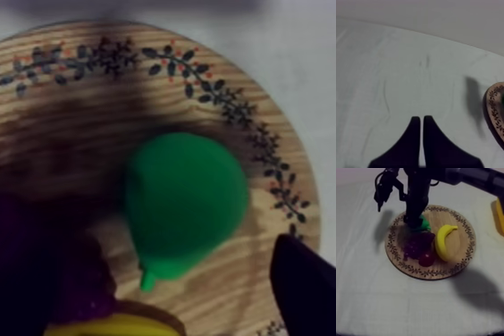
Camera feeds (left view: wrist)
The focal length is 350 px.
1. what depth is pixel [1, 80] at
16.7 centimetres
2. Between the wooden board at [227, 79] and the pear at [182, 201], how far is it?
8.0 centimetres
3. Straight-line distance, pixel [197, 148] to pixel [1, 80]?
11.0 centimetres
